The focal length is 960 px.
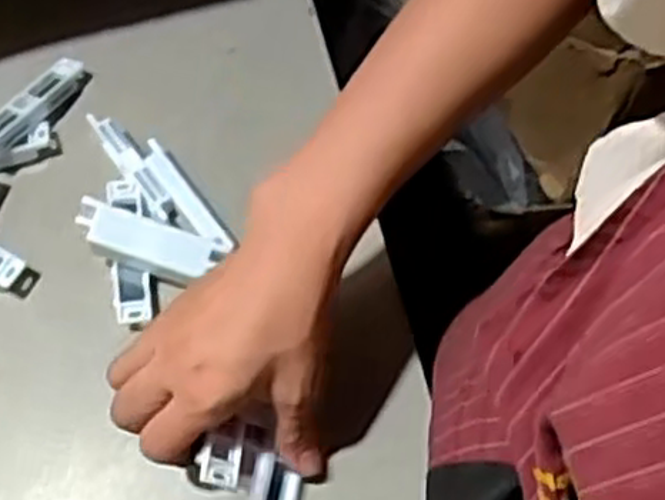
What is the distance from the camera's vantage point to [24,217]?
1.977ft

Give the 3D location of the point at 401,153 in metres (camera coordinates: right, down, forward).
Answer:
(0.034, -0.047, 0.468)

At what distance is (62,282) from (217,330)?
16.2 cm

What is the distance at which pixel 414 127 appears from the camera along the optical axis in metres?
0.465

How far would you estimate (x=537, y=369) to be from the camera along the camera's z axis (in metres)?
0.335

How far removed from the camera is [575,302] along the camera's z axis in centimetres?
32.0

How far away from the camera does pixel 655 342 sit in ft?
0.835

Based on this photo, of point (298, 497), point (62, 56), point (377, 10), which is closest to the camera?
point (298, 497)

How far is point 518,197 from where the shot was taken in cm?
104.9

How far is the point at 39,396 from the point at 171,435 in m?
0.131

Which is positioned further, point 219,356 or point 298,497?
point 298,497

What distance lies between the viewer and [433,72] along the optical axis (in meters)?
0.457

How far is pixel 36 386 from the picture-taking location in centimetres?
57.3

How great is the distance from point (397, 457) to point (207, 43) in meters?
0.306

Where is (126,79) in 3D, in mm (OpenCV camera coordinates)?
(-142, -117, 655)

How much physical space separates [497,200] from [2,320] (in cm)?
61.1

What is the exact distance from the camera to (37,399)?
22.43 inches

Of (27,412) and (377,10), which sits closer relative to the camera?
(27,412)

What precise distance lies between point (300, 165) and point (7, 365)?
23.2cm

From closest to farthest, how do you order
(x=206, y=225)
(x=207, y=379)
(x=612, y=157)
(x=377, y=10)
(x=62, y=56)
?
(x=612, y=157) < (x=207, y=379) < (x=206, y=225) < (x=62, y=56) < (x=377, y=10)

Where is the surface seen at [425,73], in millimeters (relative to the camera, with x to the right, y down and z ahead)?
(45, -84, 458)

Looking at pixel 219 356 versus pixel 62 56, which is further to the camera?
pixel 62 56

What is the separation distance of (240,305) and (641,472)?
0.834 feet
